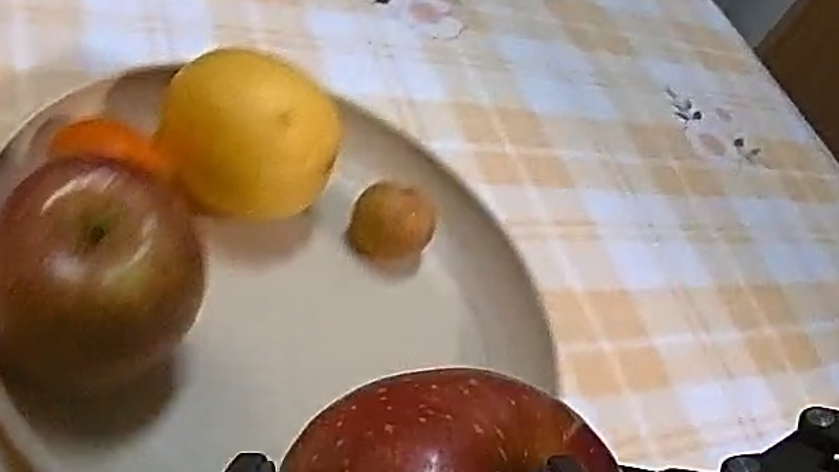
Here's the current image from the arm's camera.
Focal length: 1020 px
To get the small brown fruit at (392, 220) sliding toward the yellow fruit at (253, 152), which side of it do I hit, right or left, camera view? Right
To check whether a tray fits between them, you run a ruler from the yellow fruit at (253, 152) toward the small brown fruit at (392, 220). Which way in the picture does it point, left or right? Right
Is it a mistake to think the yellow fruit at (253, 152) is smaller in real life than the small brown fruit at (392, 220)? Yes
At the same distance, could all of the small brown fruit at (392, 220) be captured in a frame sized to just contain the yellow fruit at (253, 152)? Yes
